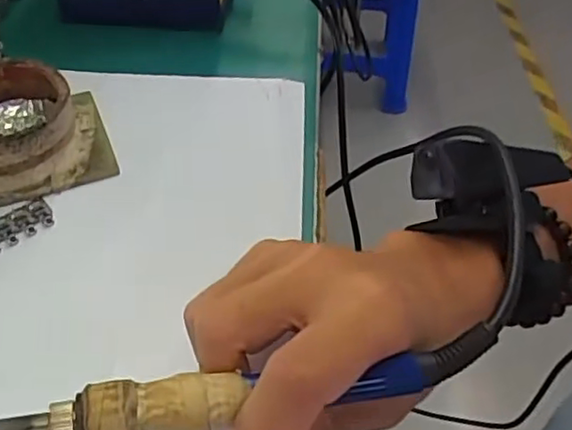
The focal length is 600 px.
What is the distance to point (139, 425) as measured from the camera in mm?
202

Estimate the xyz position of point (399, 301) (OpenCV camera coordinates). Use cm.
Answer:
(3.8, 2.9, 23.4)

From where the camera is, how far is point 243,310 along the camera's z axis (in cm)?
22.2

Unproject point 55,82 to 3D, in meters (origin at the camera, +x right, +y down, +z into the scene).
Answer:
(-0.148, -0.084, 0.361)

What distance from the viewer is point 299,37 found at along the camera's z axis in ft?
1.615

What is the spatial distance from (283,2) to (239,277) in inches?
11.88

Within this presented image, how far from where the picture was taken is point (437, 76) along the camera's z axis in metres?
2.116

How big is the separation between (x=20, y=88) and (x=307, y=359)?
0.281m

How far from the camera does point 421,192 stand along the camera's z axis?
0.318 meters

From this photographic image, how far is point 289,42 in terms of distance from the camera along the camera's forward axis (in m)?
0.494

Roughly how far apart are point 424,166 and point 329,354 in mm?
137

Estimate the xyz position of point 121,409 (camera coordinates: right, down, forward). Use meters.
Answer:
(-0.054, 0.063, 0.200)

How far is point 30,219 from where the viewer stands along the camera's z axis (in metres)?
0.328

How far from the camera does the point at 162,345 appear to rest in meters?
0.339

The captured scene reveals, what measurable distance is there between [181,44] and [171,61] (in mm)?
18

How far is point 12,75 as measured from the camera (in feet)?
1.199
